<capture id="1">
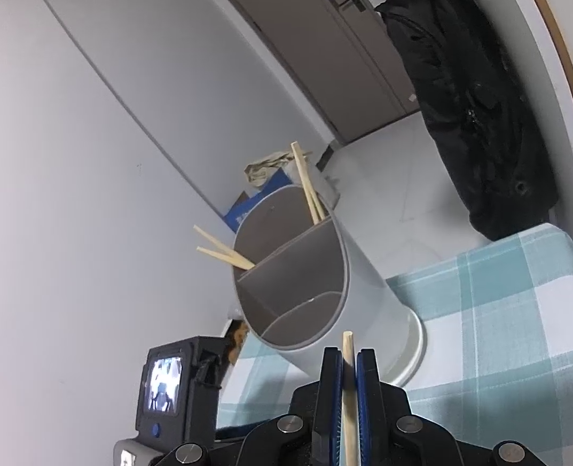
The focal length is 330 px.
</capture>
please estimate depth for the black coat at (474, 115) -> 33.7 cm
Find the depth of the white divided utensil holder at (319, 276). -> 26.8 cm
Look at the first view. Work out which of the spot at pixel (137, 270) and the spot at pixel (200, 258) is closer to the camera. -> the spot at pixel (137, 270)
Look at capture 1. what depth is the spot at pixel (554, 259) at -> 22.5 cm
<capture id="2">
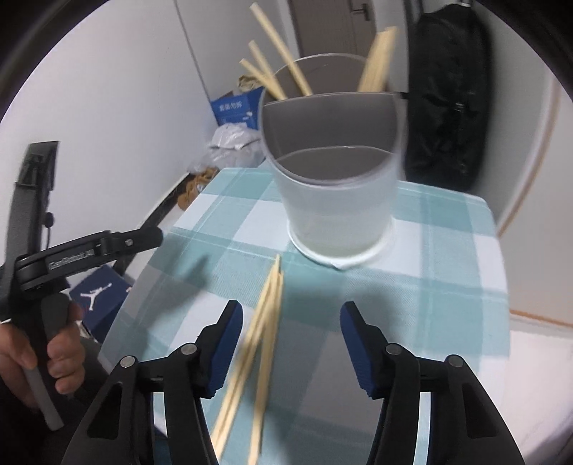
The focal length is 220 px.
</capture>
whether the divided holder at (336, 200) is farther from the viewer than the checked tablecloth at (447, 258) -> no
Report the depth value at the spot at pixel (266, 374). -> 15.7 cm
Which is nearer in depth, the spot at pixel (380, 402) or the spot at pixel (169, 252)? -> the spot at pixel (380, 402)
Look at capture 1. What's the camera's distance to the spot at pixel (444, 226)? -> 103.3 cm
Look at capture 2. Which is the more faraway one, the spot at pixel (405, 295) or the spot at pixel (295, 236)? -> the spot at pixel (295, 236)
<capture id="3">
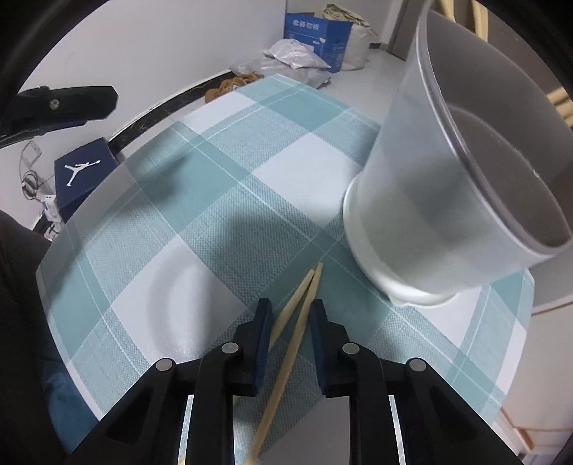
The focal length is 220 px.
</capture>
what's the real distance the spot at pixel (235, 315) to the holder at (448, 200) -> 11.9 cm
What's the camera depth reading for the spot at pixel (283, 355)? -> 11.7 cm
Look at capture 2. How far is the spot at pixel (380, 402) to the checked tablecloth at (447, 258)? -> 15.7 cm
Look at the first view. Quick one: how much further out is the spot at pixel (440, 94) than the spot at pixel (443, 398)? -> 12.9 cm
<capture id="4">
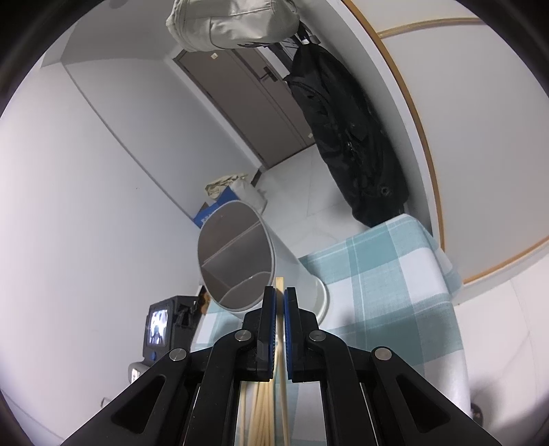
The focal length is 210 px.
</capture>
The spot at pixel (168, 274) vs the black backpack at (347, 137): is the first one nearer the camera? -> no
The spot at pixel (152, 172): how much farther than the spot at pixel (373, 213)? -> 80.7 cm
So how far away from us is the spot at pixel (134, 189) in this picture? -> 110.3 cm
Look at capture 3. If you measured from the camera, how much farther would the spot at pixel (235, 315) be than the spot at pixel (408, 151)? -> 5.8 cm
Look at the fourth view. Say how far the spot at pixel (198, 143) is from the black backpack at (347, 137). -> 186.0 cm
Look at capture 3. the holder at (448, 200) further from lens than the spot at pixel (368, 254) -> no
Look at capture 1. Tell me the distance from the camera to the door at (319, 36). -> 214.1 cm
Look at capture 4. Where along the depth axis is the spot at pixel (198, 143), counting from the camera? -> 179.5 cm
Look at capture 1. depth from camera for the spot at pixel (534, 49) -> 18.2 cm
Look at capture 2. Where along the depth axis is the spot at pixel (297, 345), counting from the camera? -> 17.2 cm
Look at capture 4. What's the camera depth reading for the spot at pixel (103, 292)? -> 77.3 cm
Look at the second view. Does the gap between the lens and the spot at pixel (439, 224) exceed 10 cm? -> yes
